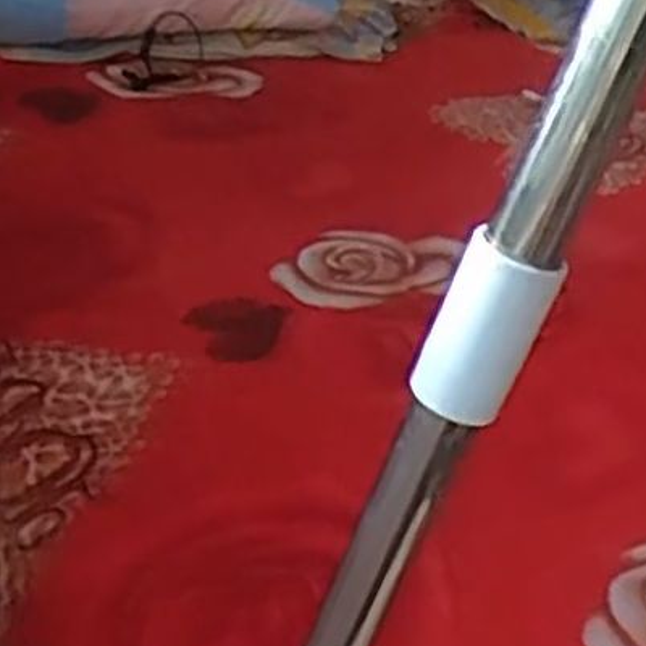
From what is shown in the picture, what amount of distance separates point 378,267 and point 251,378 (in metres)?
0.227

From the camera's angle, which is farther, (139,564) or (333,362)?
(333,362)

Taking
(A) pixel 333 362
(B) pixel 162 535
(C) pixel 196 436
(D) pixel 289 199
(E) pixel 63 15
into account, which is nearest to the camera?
(B) pixel 162 535

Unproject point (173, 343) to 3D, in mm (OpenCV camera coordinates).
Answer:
(-135, 18, 1102)

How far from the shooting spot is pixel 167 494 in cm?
94.4

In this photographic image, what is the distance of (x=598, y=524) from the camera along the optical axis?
0.919 m

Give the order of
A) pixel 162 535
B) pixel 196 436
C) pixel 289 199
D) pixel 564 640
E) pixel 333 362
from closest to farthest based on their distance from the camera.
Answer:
pixel 564 640, pixel 162 535, pixel 196 436, pixel 333 362, pixel 289 199

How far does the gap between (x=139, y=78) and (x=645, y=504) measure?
0.930 meters

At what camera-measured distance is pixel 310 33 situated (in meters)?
1.671

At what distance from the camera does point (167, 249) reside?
1.220 meters

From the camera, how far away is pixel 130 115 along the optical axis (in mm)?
1501

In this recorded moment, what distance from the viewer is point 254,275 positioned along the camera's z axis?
1.204 meters

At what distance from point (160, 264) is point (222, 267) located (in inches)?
2.38

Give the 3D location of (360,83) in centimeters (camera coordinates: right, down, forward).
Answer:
(5.3, -33.6, 165.9)

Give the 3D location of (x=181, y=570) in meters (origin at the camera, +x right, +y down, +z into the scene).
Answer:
(-0.101, 0.178, 0.881)

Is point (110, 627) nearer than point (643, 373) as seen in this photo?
Yes

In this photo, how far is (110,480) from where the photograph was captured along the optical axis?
0.955 meters

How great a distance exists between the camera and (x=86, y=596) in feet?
2.787

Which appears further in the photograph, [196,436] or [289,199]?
[289,199]

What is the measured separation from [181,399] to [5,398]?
0.148 metres

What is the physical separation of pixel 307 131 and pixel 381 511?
1157mm

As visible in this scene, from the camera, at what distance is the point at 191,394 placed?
1046 millimetres

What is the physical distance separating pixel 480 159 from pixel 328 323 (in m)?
0.373
